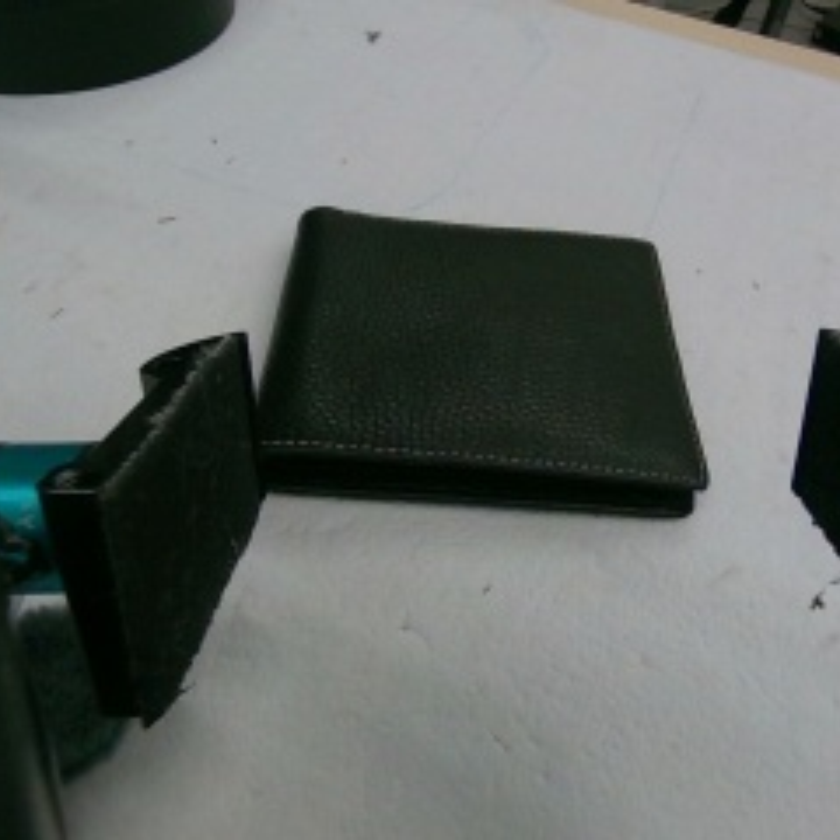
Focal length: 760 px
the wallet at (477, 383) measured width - 4.3 inches.
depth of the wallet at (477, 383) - 7.7 inches.
